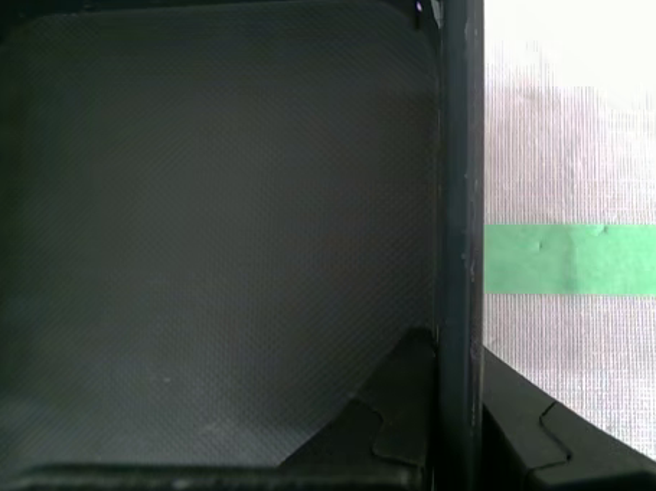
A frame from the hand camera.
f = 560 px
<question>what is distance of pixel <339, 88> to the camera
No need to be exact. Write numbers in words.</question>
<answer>fifteen centimetres</answer>
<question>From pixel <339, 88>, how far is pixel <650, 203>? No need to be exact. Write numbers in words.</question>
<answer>nine centimetres</answer>
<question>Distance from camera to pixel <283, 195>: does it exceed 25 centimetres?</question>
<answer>nope</answer>
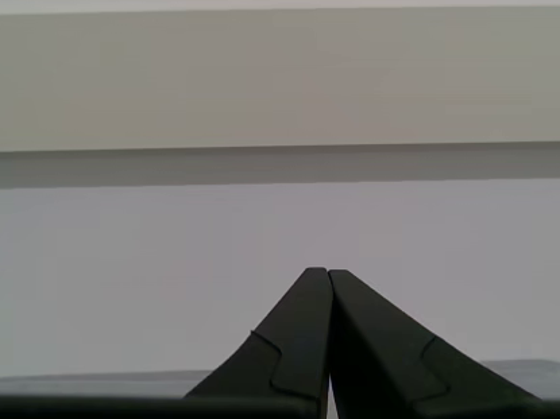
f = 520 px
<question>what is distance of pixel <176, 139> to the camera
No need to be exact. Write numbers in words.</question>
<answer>forty-six centimetres</answer>
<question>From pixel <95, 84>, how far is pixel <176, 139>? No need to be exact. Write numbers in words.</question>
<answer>eight centimetres</answer>
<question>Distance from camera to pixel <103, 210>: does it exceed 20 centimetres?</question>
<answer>yep</answer>
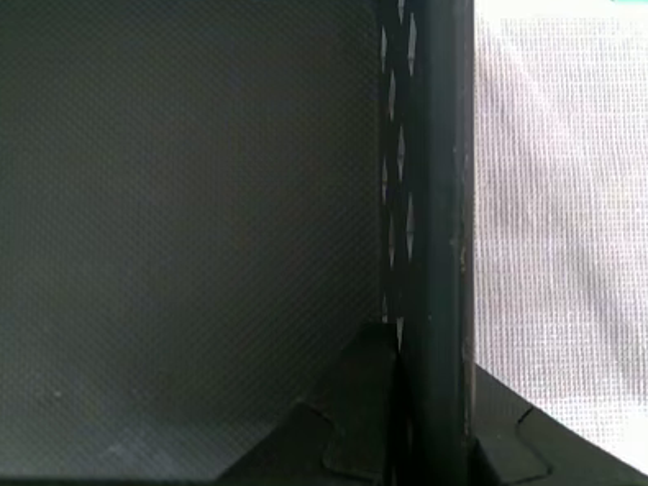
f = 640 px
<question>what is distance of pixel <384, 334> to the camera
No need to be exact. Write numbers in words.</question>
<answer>ten centimetres</answer>
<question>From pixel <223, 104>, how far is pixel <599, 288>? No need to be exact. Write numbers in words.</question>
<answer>nine centimetres</answer>
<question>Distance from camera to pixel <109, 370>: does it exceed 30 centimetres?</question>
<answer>nope</answer>
